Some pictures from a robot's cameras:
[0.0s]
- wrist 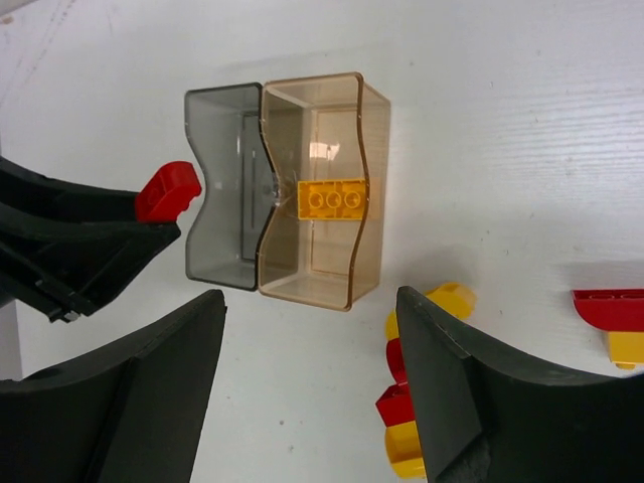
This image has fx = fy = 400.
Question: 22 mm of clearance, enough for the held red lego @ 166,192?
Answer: No

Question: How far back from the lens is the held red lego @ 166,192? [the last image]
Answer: 284 mm

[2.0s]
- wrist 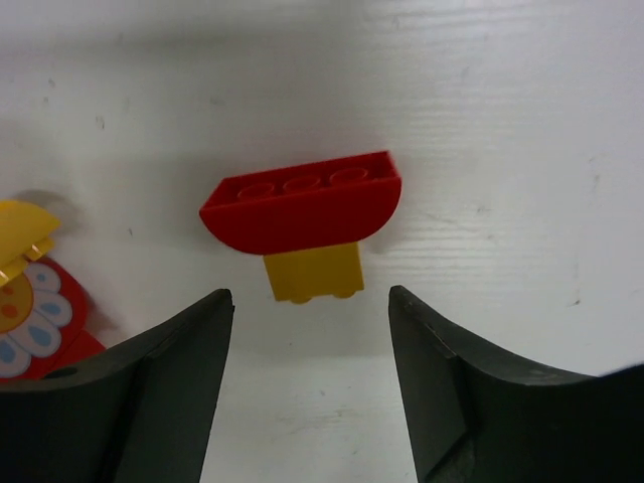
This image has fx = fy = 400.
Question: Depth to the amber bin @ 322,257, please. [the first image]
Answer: 355 mm

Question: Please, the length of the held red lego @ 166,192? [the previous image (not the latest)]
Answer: 55 mm

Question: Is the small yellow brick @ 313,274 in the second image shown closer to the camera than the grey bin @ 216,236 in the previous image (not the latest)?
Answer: Yes

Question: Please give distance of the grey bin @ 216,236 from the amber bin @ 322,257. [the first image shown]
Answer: 102 mm

